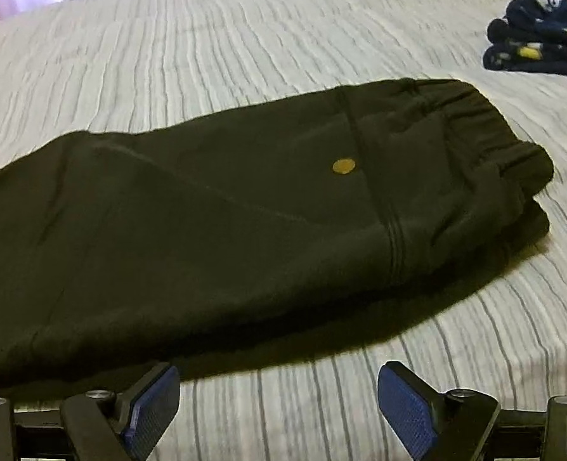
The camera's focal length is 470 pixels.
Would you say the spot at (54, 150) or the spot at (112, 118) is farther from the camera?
The spot at (112, 118).
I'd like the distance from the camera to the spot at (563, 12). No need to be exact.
About 52 centimeters.
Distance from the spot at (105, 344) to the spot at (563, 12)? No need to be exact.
About 67 centimeters.
